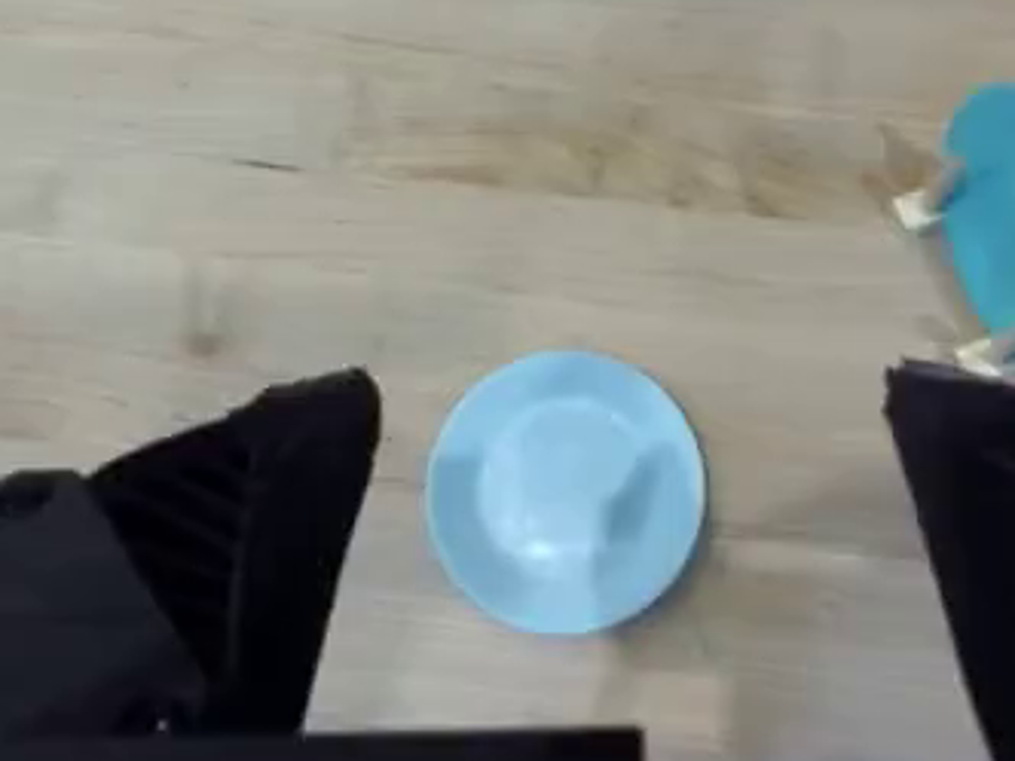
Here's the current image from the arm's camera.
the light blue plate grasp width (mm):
116
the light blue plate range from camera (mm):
458
